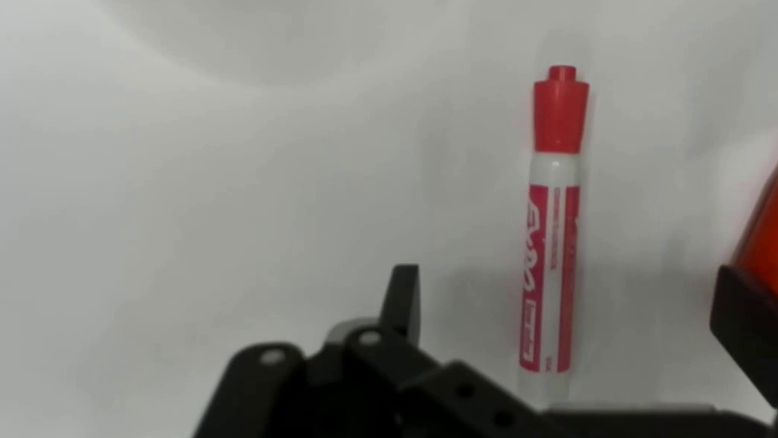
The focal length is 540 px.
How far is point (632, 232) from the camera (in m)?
0.201
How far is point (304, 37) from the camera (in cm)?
18.1
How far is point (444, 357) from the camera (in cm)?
20.3
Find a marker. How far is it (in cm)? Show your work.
Position in the image: (542, 350)
Endpoints: (526, 232), (576, 236)
Size in pixels = √((576 - 526)² + (236 - 232)²) = 50 px
Actual size ≈ 1.7 cm
Distance from the camera = focal length × actual size / size in pixels = 540 × 1.7 / 50 = 18.4 cm
